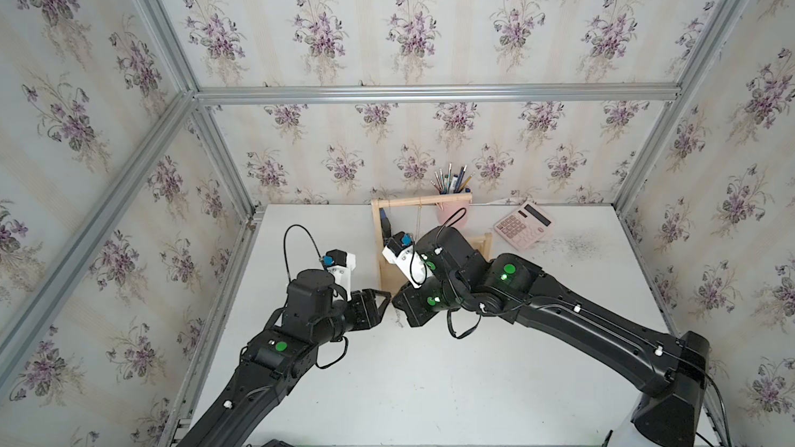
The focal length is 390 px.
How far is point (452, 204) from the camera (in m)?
1.116
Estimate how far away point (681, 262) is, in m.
1.016
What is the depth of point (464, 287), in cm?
53.9
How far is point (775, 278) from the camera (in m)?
0.749
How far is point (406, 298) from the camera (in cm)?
61.3
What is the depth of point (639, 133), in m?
1.072
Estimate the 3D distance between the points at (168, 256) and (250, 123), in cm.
39.8
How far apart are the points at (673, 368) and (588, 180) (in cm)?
88.6
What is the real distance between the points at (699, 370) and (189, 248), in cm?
104.2
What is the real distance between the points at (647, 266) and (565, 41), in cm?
67.3
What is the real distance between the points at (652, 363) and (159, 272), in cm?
96.2
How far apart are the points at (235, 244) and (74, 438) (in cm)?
62.7
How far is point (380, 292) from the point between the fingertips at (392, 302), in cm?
2.9
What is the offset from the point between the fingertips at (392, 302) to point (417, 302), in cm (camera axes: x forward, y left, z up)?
-9.0, -4.7, 1.4
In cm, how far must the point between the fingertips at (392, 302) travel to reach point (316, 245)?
17.0
